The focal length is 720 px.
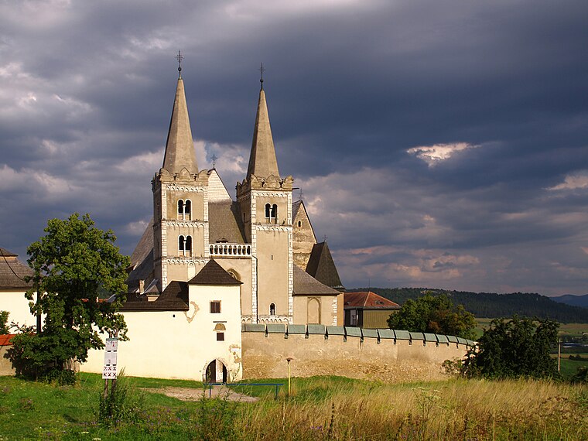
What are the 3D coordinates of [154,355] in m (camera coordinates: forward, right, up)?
(36.50, -7.05, -6.81)

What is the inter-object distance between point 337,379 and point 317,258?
2929 centimetres

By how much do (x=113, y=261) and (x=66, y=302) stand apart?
2.52 metres

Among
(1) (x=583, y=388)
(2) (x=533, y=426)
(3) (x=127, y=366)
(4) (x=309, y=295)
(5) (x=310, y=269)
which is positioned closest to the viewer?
(2) (x=533, y=426)

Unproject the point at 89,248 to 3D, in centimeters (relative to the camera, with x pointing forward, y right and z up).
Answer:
(3009, -852, -118)

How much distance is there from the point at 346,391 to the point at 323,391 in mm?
4331

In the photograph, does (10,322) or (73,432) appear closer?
(73,432)

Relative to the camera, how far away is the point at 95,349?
1315 inches

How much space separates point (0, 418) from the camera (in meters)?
18.1

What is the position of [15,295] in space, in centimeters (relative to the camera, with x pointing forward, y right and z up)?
(4022, -1547, -420)

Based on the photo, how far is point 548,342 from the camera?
35688 millimetres

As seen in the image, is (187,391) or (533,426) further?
(187,391)

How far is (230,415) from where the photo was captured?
14.4 metres

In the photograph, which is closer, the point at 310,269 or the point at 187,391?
the point at 187,391

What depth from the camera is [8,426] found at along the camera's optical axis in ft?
56.8

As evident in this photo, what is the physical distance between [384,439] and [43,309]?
19.3 meters

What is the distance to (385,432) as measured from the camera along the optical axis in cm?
1437

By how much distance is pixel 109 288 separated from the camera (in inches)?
1189

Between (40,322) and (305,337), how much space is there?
15033 mm

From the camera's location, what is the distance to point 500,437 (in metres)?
15.1

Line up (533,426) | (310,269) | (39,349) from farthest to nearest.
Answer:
(310,269) → (39,349) → (533,426)

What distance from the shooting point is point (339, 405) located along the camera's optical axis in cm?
1555

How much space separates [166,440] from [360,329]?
26897mm
